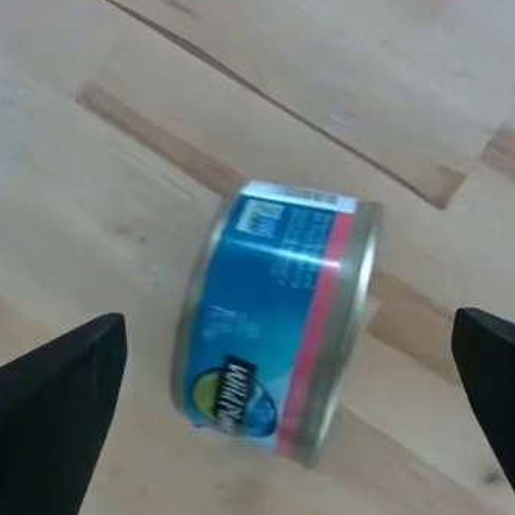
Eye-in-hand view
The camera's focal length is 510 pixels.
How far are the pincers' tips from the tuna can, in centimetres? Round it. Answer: Around 2 cm
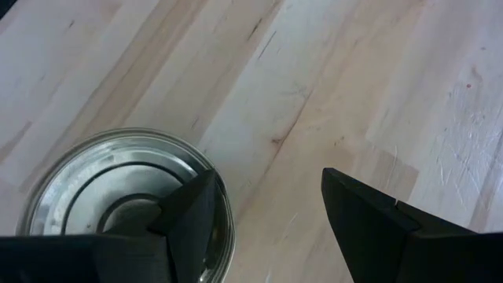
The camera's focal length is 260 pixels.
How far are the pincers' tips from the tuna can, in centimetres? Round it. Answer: Around 6 cm
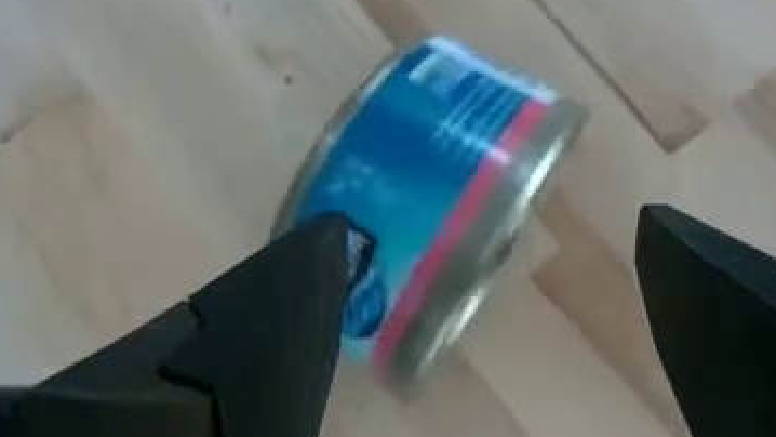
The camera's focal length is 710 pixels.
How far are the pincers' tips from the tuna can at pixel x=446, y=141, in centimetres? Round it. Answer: Around 4 cm
